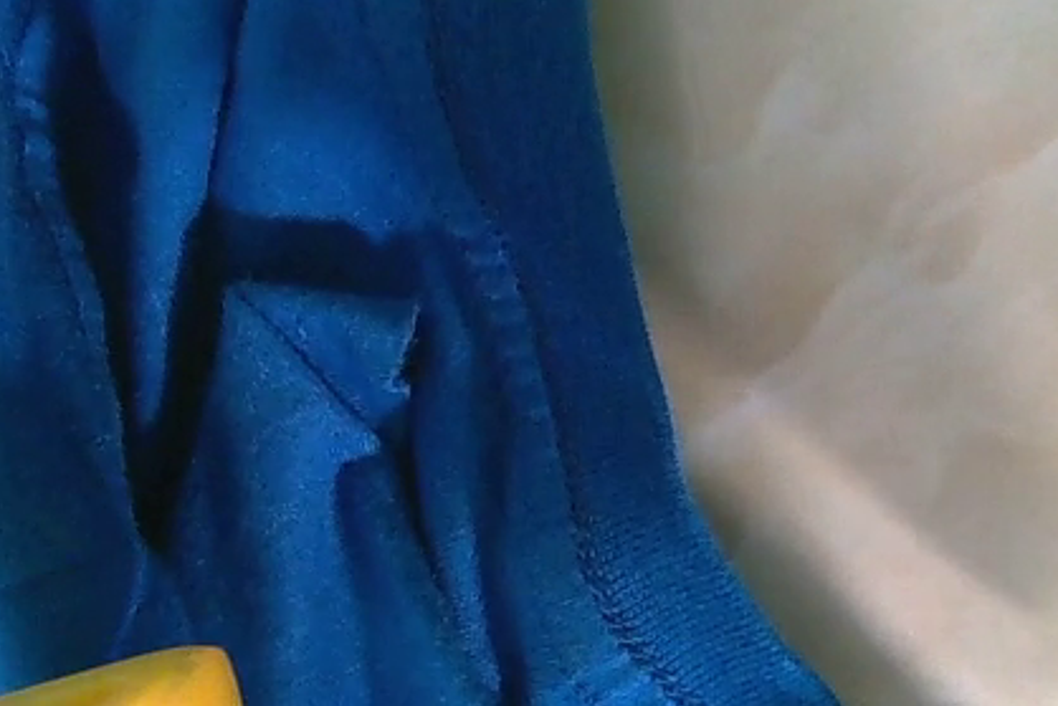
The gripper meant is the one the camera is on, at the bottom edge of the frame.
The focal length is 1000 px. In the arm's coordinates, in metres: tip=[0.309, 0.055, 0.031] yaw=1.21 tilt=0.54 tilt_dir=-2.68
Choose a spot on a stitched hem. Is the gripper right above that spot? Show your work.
Stitched hem: pixel (601, 542)
Where the gripper would land: (731, 642)
Error right in the image ≈ -0.014 m
Error up in the image ≈ 0.010 m
Image right, in the arm's axes = (cos(yaw), sin(yaw)) = (cos(1.21), sin(1.21)) = (0.353, 0.936)
Image up, in the arm's axes = (-sin(yaw), cos(yaw)) = (-0.936, 0.353)
Move = error right · image right + error up · image up = -0.014 · (0.353, 0.936) + 0.010 · (-0.936, 0.353) = (-0.014, -0.010) m
New position = tip + move = (0.309, 0.055) + (-0.014, -0.010) = (0.295, 0.045) m
Length of the move = √((-0.014)² + (-0.010)²) = 0.017 m
Lined up (within 0.02 m)? 0.017 < 0.02, so yes
